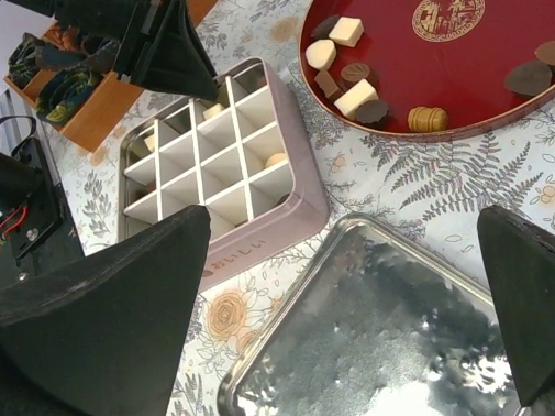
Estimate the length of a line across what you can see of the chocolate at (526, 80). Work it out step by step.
Actual size: about 3.3 cm
Opposite edges: (509, 89), (550, 69)
Apparent size = sqrt((550 - 509)^2 + (89 - 69)^2) = 46 px
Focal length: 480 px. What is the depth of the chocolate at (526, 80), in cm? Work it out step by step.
Depth = focal length * actual size / apparent size = 480 * 3.3 / 46 = 34.4 cm
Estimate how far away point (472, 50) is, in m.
0.42
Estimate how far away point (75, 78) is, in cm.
60.2
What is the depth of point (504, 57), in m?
0.40
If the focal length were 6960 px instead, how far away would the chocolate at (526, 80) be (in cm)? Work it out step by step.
Depth = focal length * actual size / apparent size = 6960 * 3.3 / 46 = 499.3 cm
